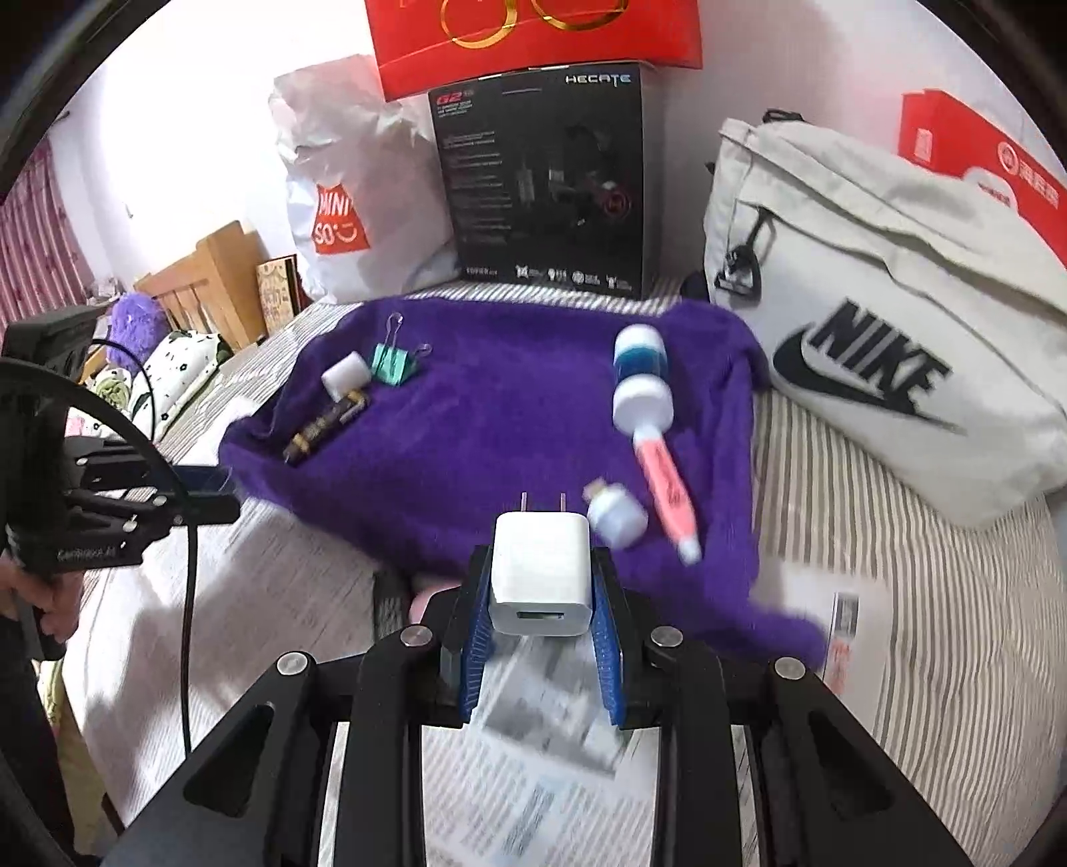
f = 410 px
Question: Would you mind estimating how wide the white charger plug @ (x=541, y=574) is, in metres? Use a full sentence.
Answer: The span of the white charger plug @ (x=541, y=574) from edge to edge is 0.026 m.

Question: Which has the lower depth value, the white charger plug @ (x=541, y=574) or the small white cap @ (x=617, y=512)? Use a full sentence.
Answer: Looking at the white charger plug @ (x=541, y=574) and the small white cap @ (x=617, y=512), what sits nearer the lens is the white charger plug.

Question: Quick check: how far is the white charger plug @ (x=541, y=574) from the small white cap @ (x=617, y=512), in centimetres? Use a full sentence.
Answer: The distance of the white charger plug @ (x=541, y=574) from the small white cap @ (x=617, y=512) is about 9.0 cm.

